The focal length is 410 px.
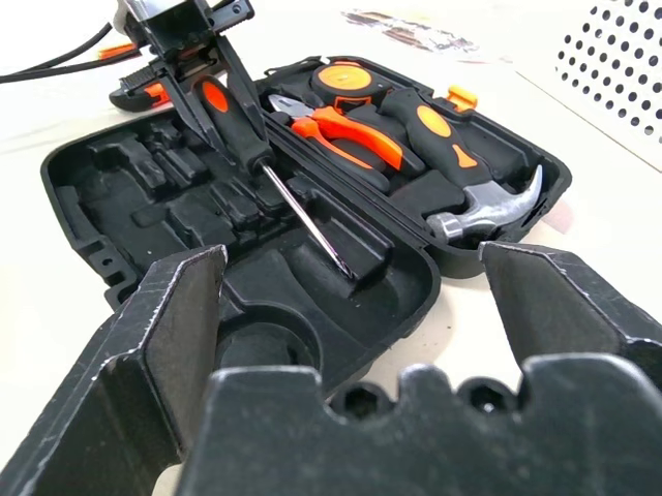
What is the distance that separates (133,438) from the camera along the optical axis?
60 mm

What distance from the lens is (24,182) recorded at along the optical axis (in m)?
0.29

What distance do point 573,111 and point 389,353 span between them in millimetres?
365

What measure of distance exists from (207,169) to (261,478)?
0.899ft

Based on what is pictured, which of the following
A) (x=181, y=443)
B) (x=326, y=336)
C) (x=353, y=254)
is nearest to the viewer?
(x=181, y=443)

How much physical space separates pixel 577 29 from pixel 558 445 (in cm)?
49.3

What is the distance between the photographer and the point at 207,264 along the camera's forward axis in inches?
3.56

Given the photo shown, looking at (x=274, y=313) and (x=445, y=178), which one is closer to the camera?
(x=274, y=313)

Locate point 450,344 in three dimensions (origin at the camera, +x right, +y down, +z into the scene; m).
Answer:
(0.067, 0.053, 0.222)

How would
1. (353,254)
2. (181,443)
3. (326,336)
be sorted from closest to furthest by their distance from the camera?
(181,443), (326,336), (353,254)

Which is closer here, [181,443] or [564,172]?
[181,443]

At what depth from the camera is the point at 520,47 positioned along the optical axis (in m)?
0.48

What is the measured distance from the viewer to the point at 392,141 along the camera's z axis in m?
0.30

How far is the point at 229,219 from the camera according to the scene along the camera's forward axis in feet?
0.84

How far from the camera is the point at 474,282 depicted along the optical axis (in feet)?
0.83

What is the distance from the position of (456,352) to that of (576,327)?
162mm

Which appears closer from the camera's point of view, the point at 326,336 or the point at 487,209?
the point at 326,336

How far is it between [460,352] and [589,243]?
146 millimetres

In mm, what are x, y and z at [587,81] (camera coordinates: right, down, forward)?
(263, -169, 410)

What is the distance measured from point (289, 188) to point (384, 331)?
115 mm

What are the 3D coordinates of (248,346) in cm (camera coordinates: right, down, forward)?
(-3.8, 4.8, 19.9)

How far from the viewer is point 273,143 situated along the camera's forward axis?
0.29 metres

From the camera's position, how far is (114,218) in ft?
0.85
